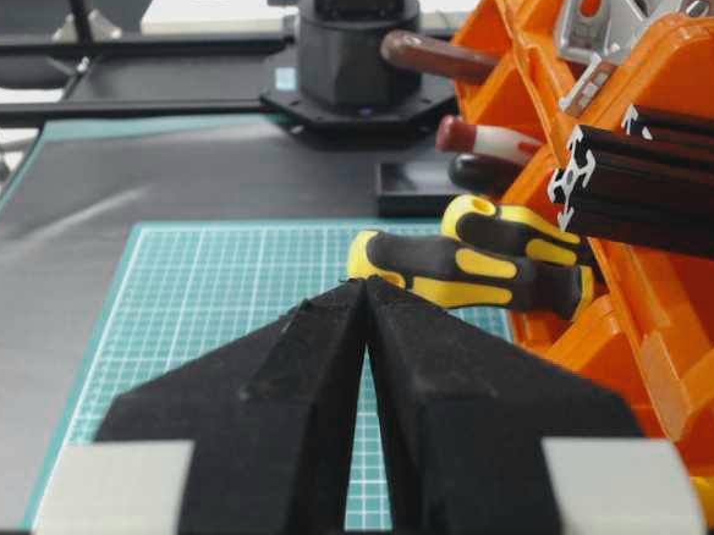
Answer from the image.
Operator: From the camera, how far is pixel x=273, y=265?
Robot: about 23 inches
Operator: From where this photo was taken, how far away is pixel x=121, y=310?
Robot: about 21 inches
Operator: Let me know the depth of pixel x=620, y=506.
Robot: about 3 inches
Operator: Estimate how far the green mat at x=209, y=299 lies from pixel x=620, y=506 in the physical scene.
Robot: about 19 inches
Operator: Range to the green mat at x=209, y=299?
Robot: about 22 inches
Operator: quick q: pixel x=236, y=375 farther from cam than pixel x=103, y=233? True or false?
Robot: false
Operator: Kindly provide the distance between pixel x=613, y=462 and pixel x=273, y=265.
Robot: about 20 inches
